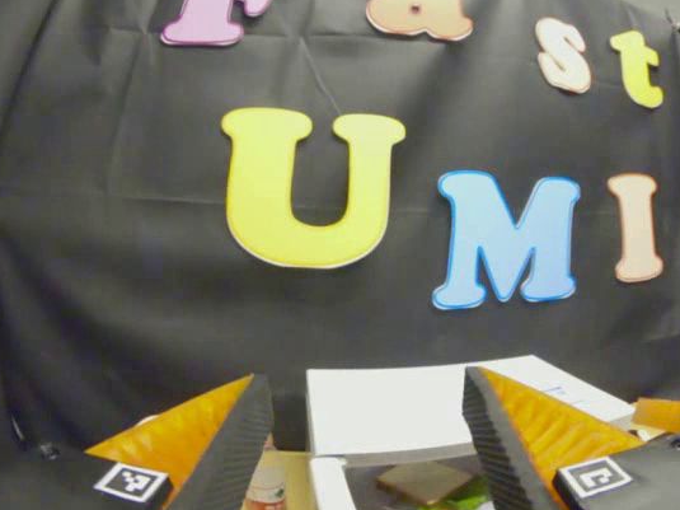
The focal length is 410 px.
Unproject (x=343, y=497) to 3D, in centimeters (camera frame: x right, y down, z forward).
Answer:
(-0.1, 27.5, 33.4)

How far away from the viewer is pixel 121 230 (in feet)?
2.272

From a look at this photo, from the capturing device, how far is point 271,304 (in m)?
0.744

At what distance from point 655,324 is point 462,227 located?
2.155ft

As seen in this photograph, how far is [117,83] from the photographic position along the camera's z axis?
0.679m

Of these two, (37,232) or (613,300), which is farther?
(613,300)

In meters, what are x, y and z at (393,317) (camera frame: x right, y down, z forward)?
(0.102, 0.140, 0.783)

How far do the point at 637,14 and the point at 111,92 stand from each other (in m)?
1.603

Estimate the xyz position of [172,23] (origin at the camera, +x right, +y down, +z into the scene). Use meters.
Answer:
(-0.389, -0.562, 0.709)

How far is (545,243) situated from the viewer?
810mm

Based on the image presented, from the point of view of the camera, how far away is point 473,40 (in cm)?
80.0

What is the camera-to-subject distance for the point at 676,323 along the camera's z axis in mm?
821

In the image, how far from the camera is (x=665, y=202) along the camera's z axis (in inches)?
33.40

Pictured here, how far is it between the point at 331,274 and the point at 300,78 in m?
0.450

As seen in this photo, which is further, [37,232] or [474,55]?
[474,55]

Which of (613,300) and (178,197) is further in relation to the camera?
(613,300)

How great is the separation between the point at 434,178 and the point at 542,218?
269mm

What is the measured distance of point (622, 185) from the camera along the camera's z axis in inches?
32.78

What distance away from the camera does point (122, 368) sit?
716 millimetres

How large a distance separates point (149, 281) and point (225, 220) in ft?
0.656

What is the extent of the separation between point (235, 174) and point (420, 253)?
1.285 ft
